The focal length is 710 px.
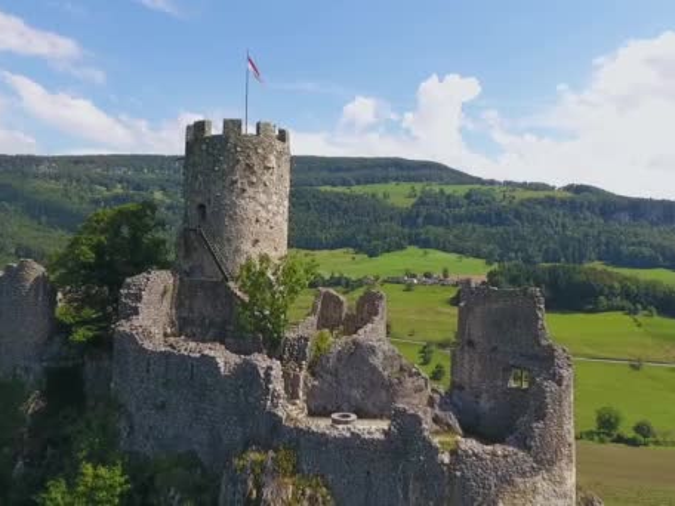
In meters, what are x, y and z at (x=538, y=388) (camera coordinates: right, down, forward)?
(5.19, 3.51, 18.54)

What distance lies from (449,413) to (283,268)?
8.14 meters

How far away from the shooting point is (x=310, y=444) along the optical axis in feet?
59.7

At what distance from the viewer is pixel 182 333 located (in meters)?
26.9

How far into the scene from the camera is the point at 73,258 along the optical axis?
27.5m

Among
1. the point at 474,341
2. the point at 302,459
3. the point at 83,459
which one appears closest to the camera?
the point at 302,459

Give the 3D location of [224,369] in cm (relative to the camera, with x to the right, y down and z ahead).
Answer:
(-323, 332, 2021)

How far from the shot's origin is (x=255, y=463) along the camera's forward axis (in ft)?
60.9

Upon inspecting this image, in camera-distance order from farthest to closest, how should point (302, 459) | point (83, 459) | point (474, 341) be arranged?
1. point (474, 341)
2. point (83, 459)
3. point (302, 459)

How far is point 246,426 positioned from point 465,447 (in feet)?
20.1

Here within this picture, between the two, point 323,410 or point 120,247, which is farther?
point 120,247

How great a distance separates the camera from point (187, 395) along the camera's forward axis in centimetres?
2085

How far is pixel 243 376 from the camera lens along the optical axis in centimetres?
1969

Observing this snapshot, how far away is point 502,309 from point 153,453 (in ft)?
40.8

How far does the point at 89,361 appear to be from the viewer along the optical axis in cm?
2514

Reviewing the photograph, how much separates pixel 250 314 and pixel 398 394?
626 cm

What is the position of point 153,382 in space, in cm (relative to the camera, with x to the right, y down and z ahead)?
(-567, 399, 2172)

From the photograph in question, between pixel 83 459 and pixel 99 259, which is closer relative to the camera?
pixel 83 459

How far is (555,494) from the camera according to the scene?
17.7m

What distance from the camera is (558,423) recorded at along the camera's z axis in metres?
18.1

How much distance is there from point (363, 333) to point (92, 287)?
1091 centimetres

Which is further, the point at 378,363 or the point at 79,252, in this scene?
the point at 79,252

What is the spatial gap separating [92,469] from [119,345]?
4169mm
